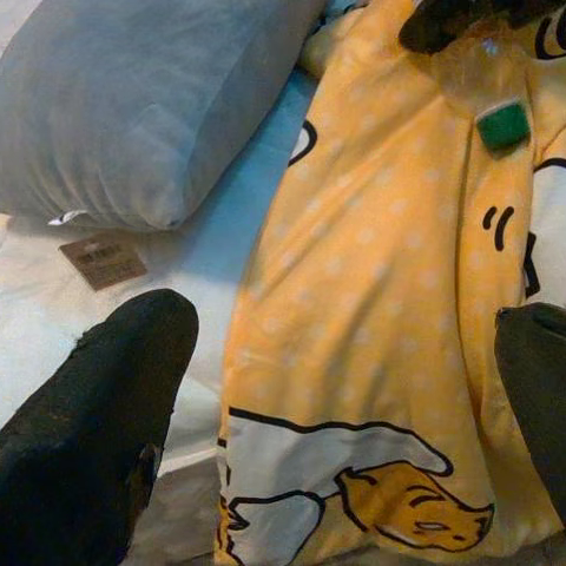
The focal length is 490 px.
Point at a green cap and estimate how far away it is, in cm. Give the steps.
Pixel: (504, 123)
Edges: (496, 106), (513, 149)
Apparent span = sqrt((513 - 496)**2 + (149 - 106)**2) = 46 px
Physical span ~ 2.9 cm
Distance from the camera = focal length * physical span / apparent span = 490 * 2.9 / 46 = 30.9 cm
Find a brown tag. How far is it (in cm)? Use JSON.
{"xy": [101, 261], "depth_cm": 34.4}
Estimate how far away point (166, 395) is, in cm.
8.9
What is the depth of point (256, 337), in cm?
31.0
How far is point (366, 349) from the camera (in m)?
0.29
